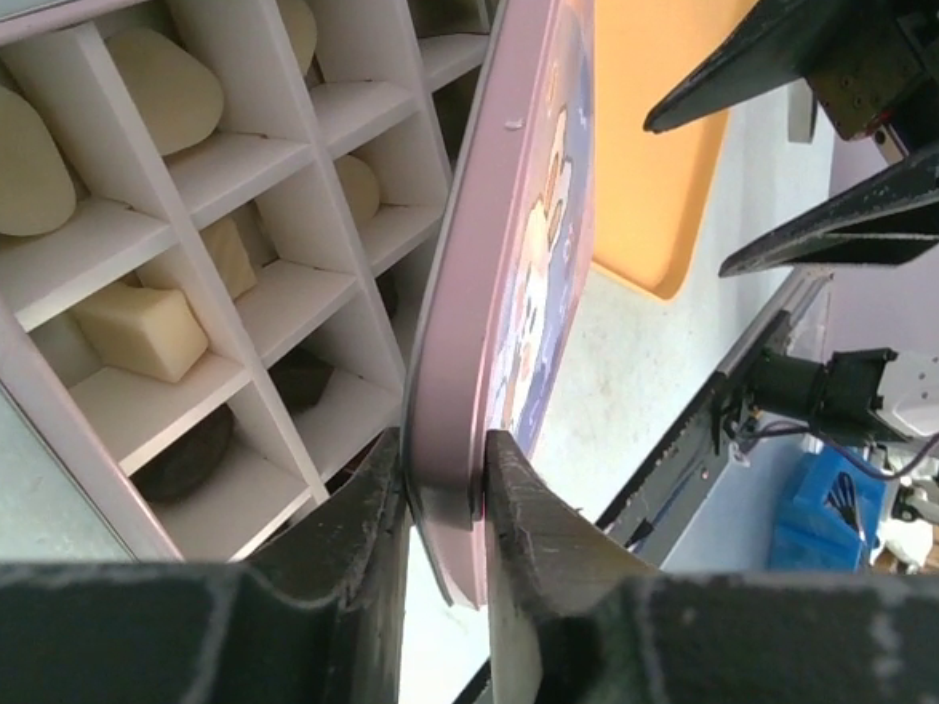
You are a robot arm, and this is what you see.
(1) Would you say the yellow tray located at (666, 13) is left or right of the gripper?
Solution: For the yellow tray located at (666, 13), it's right.
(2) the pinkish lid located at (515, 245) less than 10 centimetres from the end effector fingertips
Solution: Yes
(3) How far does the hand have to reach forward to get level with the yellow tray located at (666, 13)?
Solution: 35 centimetres forward.
